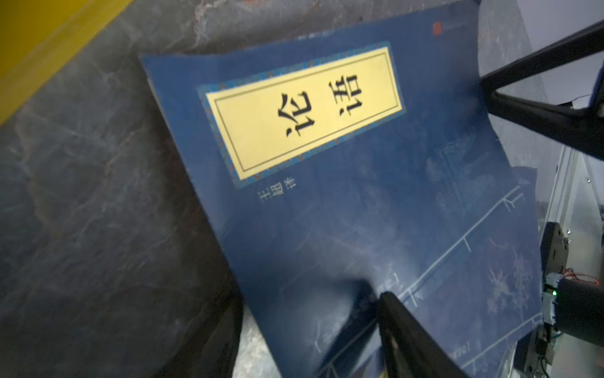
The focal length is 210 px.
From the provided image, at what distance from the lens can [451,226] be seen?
126 mm

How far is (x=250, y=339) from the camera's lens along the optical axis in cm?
10.2

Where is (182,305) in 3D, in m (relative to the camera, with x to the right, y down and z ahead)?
(-0.052, 0.047, 0.089)

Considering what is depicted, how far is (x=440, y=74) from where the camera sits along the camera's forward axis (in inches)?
4.96

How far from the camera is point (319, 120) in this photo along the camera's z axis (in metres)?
0.094

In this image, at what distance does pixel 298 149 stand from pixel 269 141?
0.042ft

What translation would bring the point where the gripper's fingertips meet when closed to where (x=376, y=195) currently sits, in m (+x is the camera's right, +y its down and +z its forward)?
(0.035, -0.046, 0.011)

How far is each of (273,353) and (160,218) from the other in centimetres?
6.7

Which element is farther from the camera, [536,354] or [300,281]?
[536,354]

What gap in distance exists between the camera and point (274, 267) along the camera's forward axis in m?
0.084

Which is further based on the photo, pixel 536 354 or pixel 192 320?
pixel 536 354

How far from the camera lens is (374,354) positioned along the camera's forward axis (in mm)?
98

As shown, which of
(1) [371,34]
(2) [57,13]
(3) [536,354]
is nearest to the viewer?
(2) [57,13]

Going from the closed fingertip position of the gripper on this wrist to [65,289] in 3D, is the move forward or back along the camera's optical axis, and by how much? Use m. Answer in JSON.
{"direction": "back", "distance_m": 0.021}

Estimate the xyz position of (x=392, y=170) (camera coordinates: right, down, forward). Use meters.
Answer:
(0.045, -0.008, 0.110)

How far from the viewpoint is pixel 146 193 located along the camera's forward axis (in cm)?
8.4

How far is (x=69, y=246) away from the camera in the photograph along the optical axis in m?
0.074

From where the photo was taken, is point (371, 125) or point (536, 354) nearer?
point (371, 125)

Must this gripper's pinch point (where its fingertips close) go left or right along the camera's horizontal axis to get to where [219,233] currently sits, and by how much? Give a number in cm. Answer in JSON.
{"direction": "left", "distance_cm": 3.0}

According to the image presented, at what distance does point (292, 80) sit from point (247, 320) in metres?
0.105

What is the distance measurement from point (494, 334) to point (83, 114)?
24.5 cm

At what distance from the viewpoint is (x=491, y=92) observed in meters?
0.143

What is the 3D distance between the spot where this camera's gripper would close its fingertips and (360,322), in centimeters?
2.6

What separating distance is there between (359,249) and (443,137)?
84 mm

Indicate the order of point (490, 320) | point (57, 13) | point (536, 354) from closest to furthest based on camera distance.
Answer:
point (57, 13) → point (490, 320) → point (536, 354)

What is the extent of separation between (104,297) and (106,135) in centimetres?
5.6

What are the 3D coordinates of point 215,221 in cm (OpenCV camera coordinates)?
(-3.2, 1.2, 7.6)
